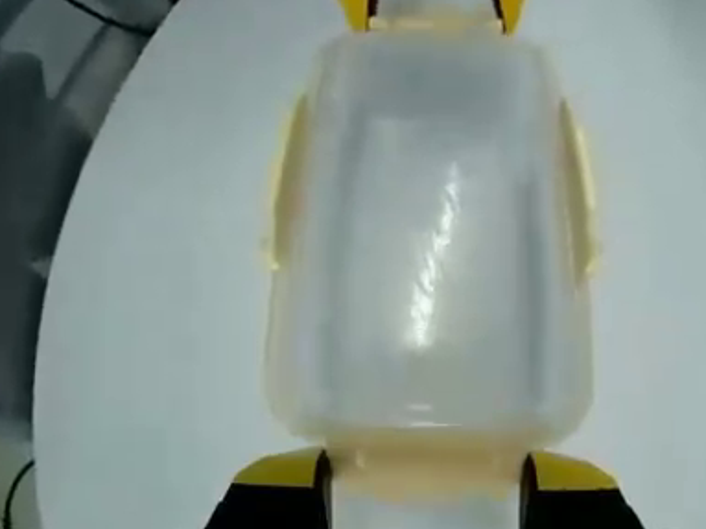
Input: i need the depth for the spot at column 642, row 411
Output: 15.0 centimetres.
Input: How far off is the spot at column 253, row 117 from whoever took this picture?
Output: 24.1 centimetres.
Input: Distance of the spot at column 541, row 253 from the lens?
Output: 16.0 centimetres.
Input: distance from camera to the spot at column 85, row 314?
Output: 22.6 centimetres.
